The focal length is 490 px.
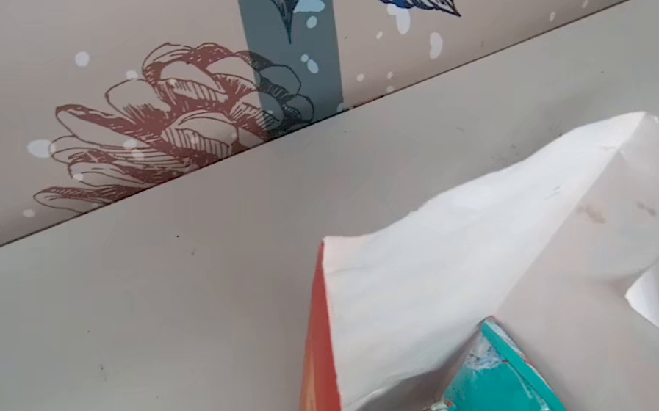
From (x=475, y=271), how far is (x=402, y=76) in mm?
378

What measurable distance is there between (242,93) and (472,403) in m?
0.35

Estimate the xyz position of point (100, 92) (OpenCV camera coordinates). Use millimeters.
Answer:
(-185, -82, 426)

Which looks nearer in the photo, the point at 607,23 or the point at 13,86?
the point at 13,86

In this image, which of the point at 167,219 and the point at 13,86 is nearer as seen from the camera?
the point at 13,86

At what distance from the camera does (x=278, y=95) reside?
1.659 feet

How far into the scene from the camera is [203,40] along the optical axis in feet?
1.44

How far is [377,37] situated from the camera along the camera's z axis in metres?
0.52

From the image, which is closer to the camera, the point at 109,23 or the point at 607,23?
the point at 109,23

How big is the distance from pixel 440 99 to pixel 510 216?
1.171 feet

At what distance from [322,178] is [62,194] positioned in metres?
0.24

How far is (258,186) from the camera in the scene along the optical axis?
481 mm

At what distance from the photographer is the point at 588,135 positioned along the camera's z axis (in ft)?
0.63

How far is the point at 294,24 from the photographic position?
1.534 ft

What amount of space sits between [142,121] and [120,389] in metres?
0.22

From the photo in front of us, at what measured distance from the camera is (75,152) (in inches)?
17.61

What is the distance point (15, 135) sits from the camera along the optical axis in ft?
1.36

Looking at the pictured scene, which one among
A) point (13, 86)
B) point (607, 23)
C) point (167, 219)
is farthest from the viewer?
point (607, 23)

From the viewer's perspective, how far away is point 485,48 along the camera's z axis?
59.1 centimetres

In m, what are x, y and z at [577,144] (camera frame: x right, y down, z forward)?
(0.096, -0.021, 0.192)

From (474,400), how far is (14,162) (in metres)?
0.40

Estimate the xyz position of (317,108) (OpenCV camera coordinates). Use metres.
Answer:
(-0.012, -0.091, 0.537)

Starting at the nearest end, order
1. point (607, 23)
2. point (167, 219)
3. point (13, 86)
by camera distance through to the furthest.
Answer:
point (13, 86), point (167, 219), point (607, 23)
